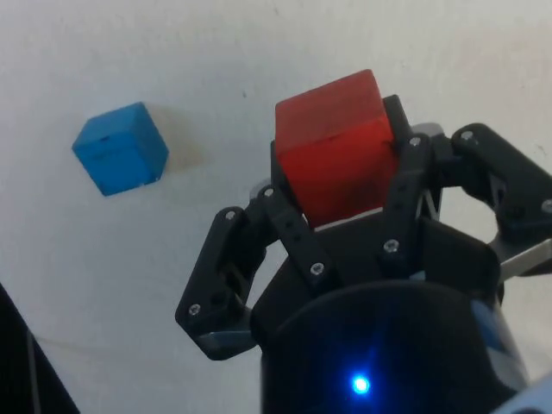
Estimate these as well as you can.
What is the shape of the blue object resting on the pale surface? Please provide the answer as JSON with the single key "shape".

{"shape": "cube"}

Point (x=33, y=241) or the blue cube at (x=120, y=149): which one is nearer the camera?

blue cube at (x=120, y=149)

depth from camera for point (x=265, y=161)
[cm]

46.3

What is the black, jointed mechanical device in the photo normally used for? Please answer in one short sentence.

It is normally used for gripping and holding objects.

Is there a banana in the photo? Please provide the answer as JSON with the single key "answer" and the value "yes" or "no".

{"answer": "no"}

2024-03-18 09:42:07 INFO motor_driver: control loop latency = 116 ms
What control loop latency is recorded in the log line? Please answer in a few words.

116 ms

